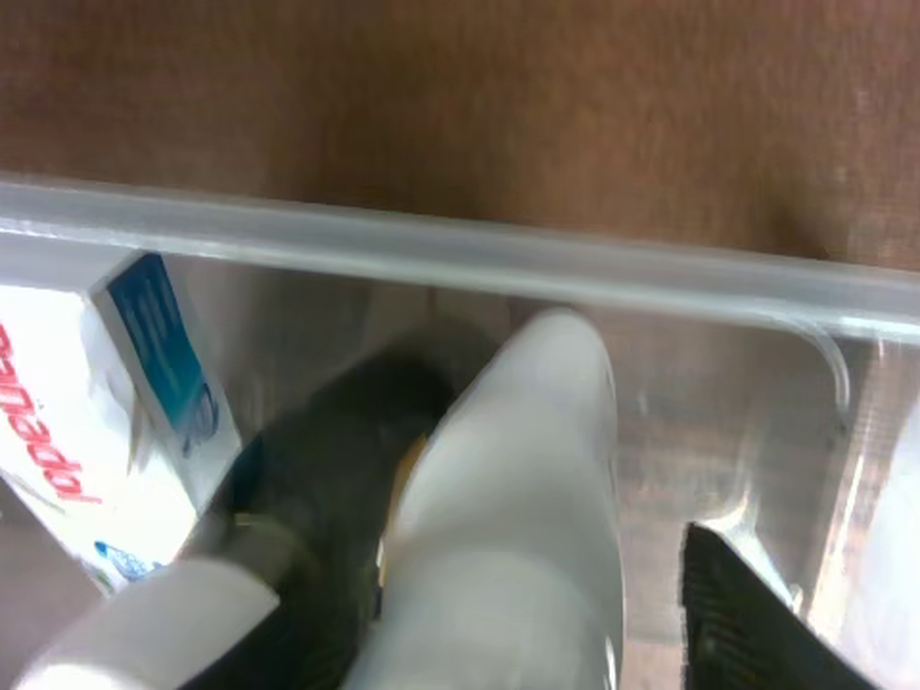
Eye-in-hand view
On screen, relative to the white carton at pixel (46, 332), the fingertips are lower.
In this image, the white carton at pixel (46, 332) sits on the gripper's left.
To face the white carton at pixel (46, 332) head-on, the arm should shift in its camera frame up.
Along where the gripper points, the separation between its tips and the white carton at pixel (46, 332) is 0.025 metres.
